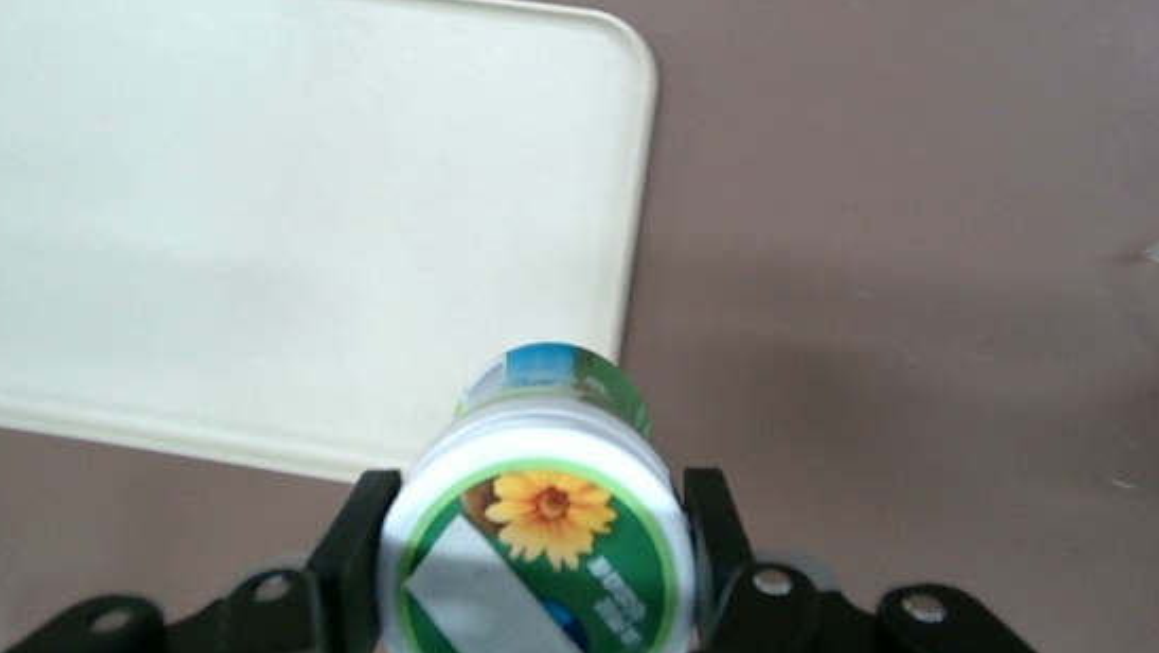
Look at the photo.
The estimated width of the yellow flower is 1.7 cm.
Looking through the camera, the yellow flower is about 13.2 cm away.
